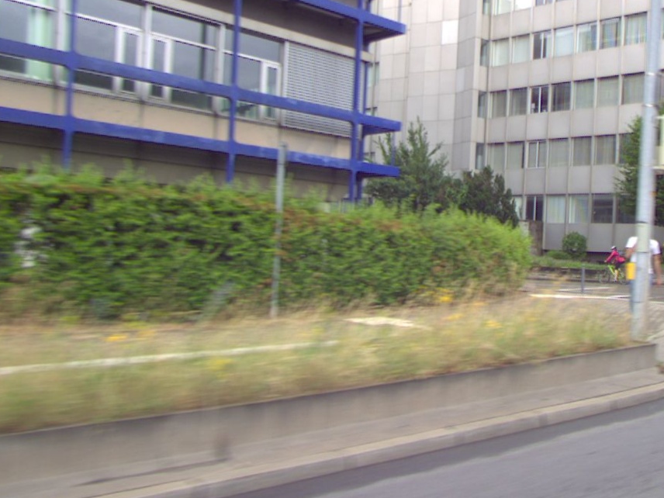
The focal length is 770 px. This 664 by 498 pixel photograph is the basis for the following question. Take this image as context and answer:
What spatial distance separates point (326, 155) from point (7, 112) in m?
7.37

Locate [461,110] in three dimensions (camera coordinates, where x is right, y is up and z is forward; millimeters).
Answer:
(8644, 8835, 50366)

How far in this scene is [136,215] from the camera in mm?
11667

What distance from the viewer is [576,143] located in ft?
147

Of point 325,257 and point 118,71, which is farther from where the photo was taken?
point 118,71

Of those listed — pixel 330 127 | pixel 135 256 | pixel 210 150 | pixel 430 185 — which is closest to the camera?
pixel 135 256

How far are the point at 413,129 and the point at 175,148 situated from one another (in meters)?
36.8

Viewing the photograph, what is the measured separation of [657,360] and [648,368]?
205mm

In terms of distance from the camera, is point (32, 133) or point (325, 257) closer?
point (325, 257)

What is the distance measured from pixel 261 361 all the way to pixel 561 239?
137 feet

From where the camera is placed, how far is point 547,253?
1640 inches

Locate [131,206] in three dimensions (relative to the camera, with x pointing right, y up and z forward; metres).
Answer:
(-2.84, 0.58, 11.46)

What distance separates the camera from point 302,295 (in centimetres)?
1357

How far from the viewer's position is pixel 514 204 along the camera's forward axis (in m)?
44.5

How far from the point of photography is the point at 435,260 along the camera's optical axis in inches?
621

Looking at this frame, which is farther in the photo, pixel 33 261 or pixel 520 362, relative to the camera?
pixel 33 261

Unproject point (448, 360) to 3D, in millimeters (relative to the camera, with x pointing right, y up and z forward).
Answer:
(1038, -941, 6701)

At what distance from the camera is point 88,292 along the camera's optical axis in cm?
1130

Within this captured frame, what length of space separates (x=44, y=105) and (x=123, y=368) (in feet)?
39.2

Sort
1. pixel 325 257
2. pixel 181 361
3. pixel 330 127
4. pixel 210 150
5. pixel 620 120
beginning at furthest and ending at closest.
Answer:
pixel 620 120 > pixel 330 127 > pixel 210 150 > pixel 325 257 > pixel 181 361

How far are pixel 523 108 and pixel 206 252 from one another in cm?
3913

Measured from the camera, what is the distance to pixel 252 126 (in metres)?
19.1

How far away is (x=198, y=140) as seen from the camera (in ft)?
56.6
